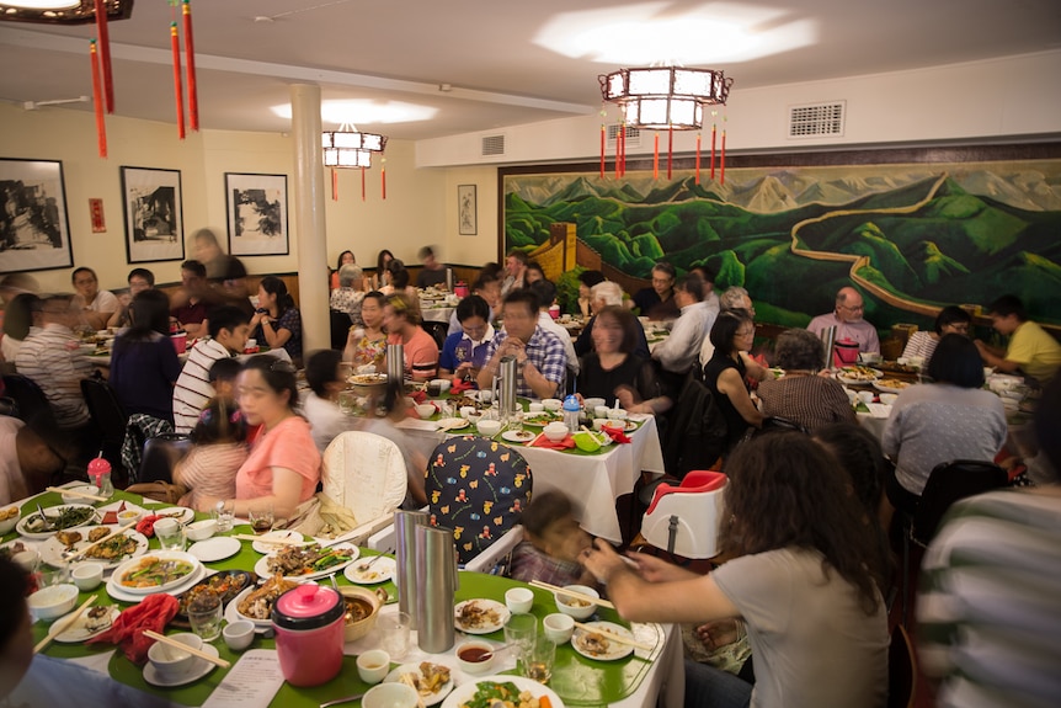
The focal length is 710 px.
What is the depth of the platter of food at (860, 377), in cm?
521.1
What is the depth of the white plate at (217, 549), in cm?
248.4
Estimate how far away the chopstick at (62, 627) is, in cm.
196.6
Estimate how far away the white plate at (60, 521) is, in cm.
265.2
